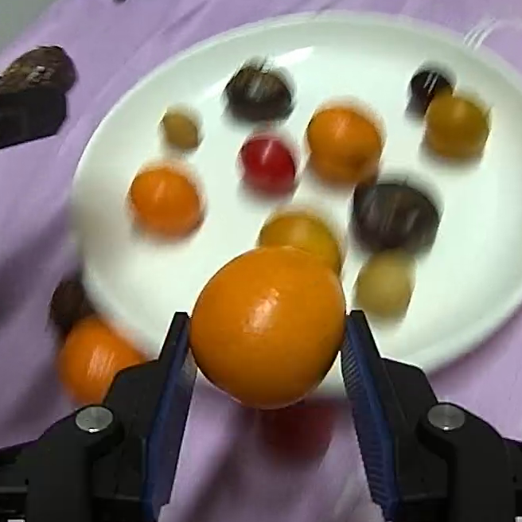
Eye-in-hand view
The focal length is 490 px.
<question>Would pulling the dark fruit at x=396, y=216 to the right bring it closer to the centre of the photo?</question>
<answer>no</answer>
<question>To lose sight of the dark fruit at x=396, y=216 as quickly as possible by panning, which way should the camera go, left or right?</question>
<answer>left</answer>
